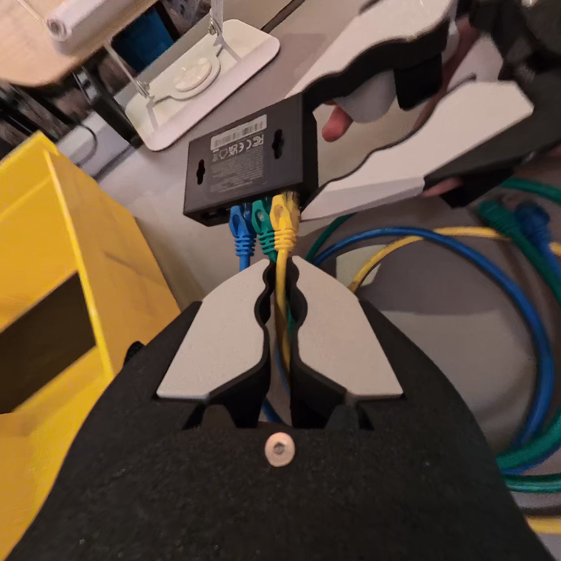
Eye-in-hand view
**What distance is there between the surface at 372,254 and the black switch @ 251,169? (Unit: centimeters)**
11 centimeters

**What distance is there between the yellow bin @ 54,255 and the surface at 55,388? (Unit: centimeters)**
14 centimeters

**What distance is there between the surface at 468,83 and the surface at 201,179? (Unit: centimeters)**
14 centimeters

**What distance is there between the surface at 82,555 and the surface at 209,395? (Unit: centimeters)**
3 centimeters

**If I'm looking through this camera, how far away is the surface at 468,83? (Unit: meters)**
0.10 meters

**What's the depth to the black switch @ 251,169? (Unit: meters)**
0.13 meters

